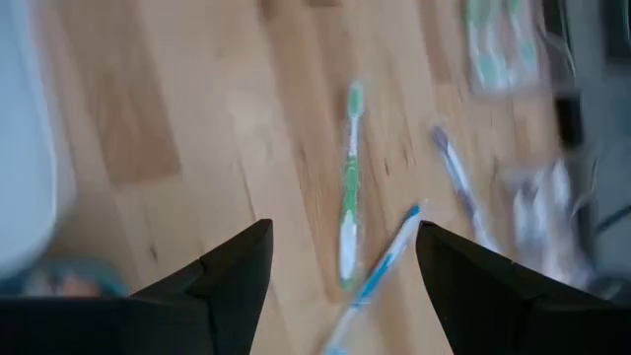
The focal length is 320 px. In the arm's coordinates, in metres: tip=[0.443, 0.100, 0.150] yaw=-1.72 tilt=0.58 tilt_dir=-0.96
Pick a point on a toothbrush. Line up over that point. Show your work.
Toothbrush: pixel (356, 92)
Going straight down, the gripper lands at: (242, 208)
Error right in the picture ≈ 0.104 m
Error up in the picture ≈ 0.105 m
Picture right, in the arm's axes = (cos(yaw), sin(yaw)) = (cos(-1.72), sin(-1.72)) = (-0.149, -0.989)
Picture up, in the arm's axes = (-sin(yaw), cos(yaw)) = (0.989, -0.149)
Move = error right × picture right + error up × picture up = 0.104 × (-0.149, -0.989) + 0.105 × (0.989, -0.149) = (0.088, -0.119) m
Target = tip + move = (0.443, 0.100) + (0.088, -0.119) = (0.531, -0.019) m
Distance to move = √(0.088² + (-0.119)²) = 0.148 m
Already lined up (within 0.02 m)? 0.148 ≥ 0.02, so no
